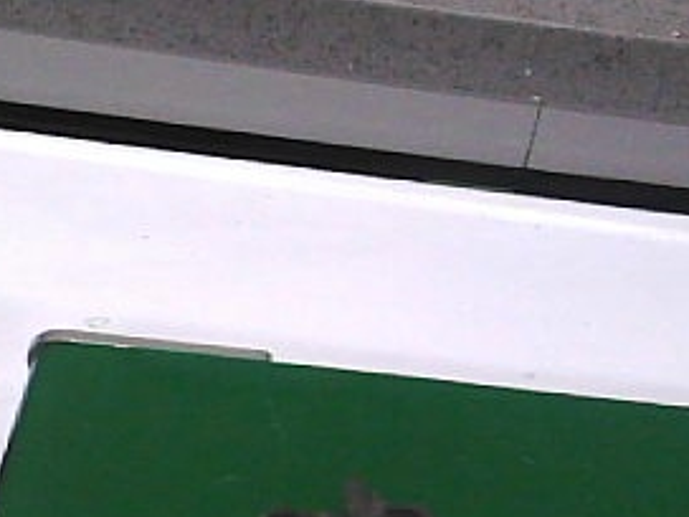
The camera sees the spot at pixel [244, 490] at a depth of 37.6 centimetres.
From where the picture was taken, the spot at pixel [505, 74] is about 55.4 centimetres away.
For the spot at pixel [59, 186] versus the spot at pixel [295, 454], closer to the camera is the spot at pixel [295, 454].
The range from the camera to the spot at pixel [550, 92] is 56.0 centimetres.
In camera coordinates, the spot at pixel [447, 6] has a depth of 53.5 centimetres.
